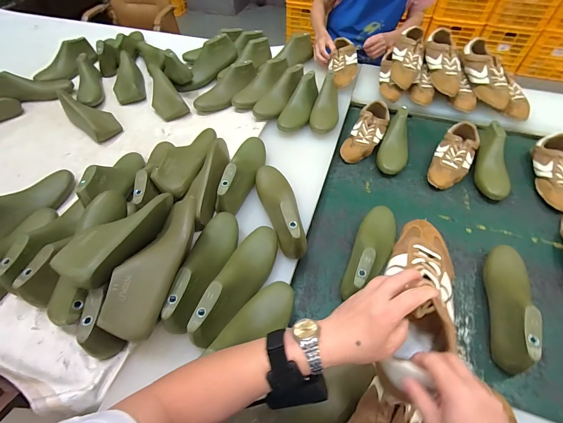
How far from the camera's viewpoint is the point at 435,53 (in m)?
0.981

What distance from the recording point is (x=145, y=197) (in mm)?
671

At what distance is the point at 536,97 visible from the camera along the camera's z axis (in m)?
1.074

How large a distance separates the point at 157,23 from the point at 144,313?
79.02 inches

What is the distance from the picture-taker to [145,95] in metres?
1.052

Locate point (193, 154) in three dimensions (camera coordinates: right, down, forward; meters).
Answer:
(-0.235, -0.152, 0.757)

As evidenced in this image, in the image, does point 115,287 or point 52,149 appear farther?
point 52,149

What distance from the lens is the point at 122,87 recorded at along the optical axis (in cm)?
99.9

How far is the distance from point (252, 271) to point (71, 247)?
12.99 inches

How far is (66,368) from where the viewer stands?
0.520m

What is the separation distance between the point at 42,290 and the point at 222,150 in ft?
1.603

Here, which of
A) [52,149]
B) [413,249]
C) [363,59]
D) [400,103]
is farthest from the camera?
[363,59]

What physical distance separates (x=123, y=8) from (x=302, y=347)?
104.60 inches

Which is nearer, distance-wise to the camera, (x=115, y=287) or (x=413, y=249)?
(x=413, y=249)

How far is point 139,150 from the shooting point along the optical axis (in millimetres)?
899

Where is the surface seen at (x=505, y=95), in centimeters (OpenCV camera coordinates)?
(71.5, -37.2, 90.6)

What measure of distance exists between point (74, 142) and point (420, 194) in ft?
3.479

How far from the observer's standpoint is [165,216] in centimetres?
65.8

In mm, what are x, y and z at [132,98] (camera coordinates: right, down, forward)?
(-533, -403, 1016)

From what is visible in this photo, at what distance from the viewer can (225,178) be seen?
67.6 centimetres

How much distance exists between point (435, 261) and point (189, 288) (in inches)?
16.56

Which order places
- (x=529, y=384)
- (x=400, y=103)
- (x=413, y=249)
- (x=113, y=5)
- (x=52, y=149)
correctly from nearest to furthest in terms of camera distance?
(x=413, y=249) → (x=529, y=384) → (x=52, y=149) → (x=400, y=103) → (x=113, y=5)
